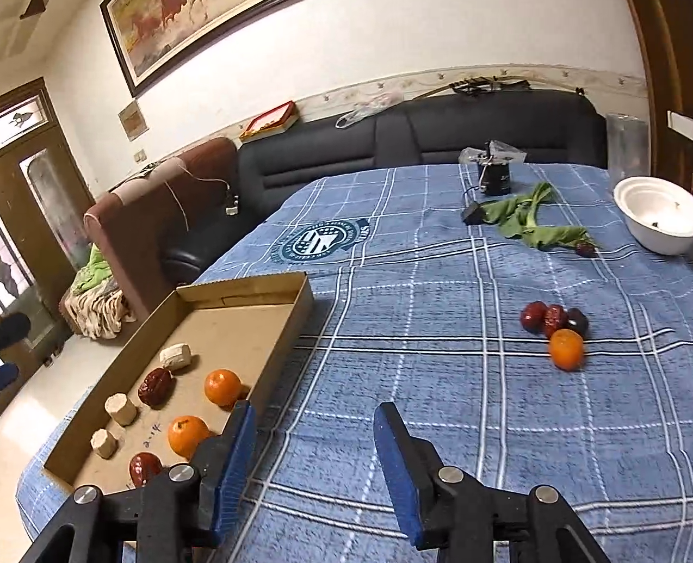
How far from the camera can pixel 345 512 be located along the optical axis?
0.563 feet

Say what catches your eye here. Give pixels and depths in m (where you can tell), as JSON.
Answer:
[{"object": "shallow cardboard tray", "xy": [288, 322], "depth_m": 0.296}, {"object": "white bowl", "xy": [659, 214]}]

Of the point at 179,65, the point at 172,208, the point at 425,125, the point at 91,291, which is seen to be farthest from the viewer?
the point at 91,291

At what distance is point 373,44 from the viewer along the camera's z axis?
4.269ft

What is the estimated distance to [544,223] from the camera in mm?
403

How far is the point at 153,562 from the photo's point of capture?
1.45 inches

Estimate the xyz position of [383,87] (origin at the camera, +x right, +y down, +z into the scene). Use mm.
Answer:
(197, -942, 1424)

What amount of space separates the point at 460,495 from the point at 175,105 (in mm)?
2483

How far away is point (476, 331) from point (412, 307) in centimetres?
7.2

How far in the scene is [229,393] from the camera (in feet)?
0.847

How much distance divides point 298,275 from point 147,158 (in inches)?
102.23

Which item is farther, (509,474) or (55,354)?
(55,354)

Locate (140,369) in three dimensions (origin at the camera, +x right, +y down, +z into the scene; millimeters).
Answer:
(-247, 100, 337)

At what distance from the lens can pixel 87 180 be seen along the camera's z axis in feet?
8.476

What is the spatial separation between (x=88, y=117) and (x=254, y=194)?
7.247 feet

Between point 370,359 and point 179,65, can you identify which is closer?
point 370,359

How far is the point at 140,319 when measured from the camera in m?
1.545

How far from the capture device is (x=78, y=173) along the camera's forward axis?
8.164ft
